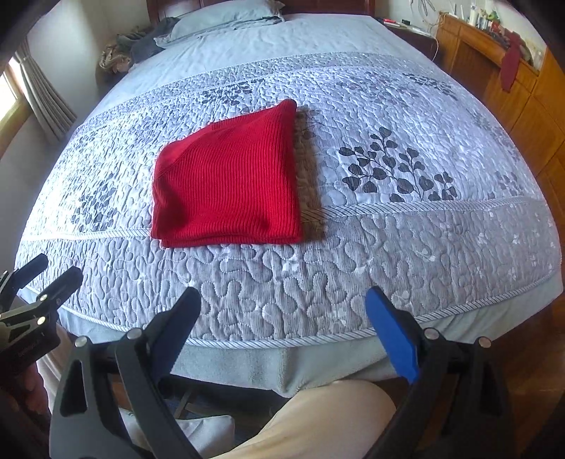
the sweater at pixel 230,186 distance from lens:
27.9 centimeters
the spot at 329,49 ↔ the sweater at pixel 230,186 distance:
69.5 centimeters
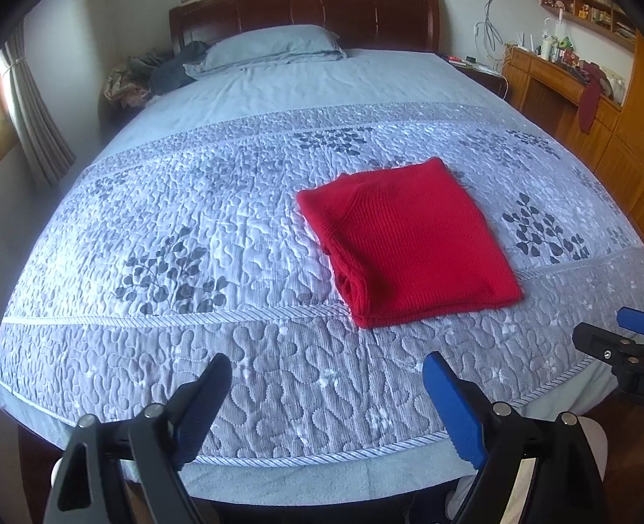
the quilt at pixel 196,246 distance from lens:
37.0 centimeters
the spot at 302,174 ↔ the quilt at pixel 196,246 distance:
23.5 centimeters
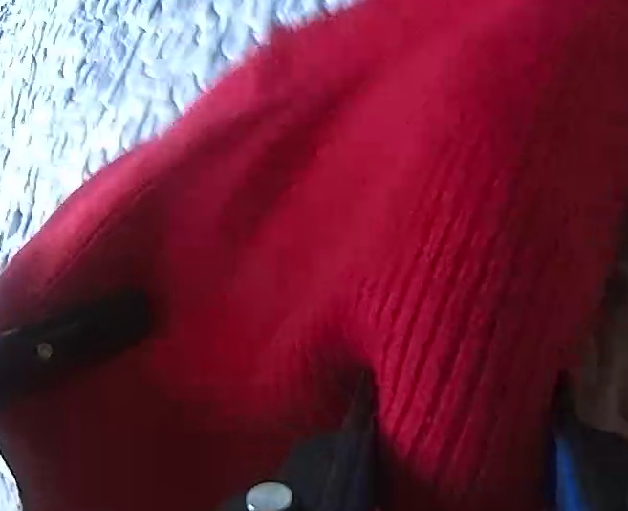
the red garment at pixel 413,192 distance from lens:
11.3 centimeters
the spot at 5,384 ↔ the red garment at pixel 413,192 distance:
13.4 centimeters
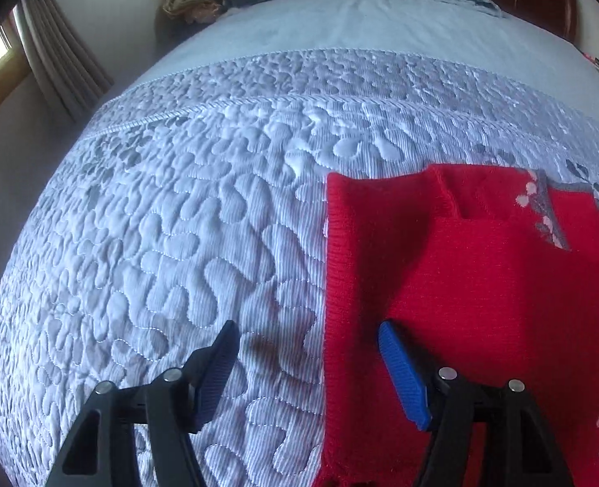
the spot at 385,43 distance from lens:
28.9 centimeters
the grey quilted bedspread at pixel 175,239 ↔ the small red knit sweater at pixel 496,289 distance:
19.3 centimeters
